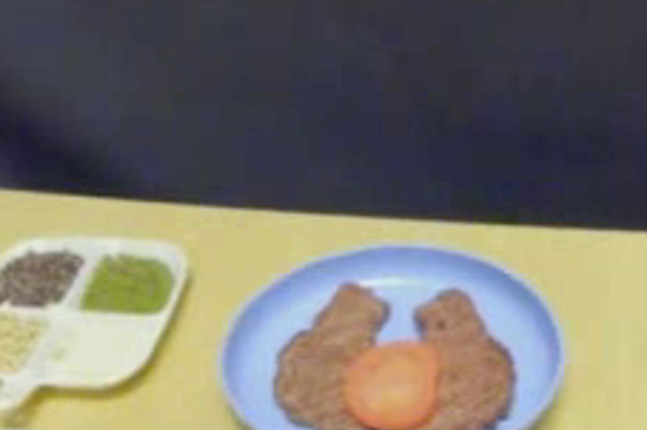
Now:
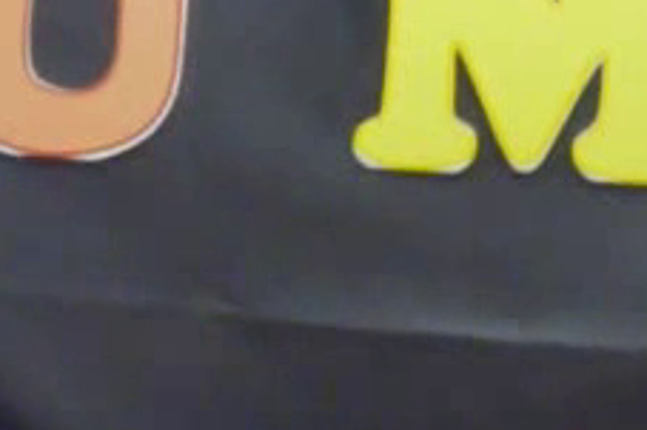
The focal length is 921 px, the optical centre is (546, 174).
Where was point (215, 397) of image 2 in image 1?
[280, 69]
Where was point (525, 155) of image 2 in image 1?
out of view
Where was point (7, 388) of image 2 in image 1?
[24, 90]
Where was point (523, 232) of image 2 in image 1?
out of view
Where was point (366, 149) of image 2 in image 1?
out of view
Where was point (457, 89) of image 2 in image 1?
out of view
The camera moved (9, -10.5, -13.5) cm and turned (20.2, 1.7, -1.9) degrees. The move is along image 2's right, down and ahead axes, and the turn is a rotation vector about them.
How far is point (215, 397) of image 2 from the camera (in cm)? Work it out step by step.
Match in image 1: (280, 69)
Lens distortion: too large to triangulate
Estimated depth ~ 87.5 cm
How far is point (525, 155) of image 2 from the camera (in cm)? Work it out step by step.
Match in image 1: out of view, so can't triangulate
Estimated depth ~ 85.3 cm
